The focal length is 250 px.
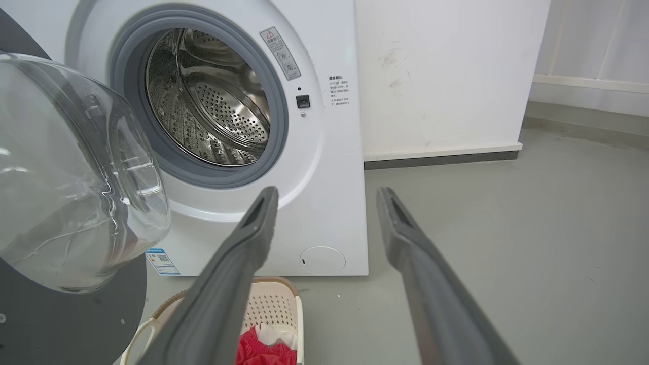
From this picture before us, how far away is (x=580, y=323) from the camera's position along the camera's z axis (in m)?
0.508

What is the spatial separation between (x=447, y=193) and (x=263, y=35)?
0.844 metres

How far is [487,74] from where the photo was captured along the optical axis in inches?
35.91

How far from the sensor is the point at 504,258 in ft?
2.219

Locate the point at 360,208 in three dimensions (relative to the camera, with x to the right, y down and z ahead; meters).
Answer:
(0.082, 0.056, 0.531)

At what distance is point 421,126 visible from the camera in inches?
40.69

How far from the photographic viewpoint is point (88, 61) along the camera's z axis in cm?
43.9

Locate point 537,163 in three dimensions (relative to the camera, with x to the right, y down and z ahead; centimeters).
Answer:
(91.5, -7.7, 102.5)

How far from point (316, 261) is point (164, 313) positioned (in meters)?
0.341

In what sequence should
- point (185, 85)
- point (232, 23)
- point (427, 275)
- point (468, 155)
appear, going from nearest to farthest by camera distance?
1. point (427, 275)
2. point (232, 23)
3. point (185, 85)
4. point (468, 155)

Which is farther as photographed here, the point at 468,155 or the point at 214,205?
the point at 468,155

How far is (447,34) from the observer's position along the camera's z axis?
85.6 cm

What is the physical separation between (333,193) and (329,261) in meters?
0.215

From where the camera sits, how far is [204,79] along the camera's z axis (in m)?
0.812

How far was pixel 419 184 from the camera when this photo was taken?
3.358ft

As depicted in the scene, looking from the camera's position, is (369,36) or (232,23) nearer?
(232,23)

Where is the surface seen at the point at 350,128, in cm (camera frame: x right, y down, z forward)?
(5.1, -9.4, 43.7)

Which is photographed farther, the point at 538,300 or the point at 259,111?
the point at 259,111

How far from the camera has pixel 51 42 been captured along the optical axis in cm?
40.9

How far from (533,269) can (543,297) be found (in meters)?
0.083

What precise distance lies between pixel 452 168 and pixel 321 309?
2.704 feet

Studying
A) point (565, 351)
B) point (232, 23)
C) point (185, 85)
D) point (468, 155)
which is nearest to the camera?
point (232, 23)

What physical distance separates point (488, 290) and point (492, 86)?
74.6cm
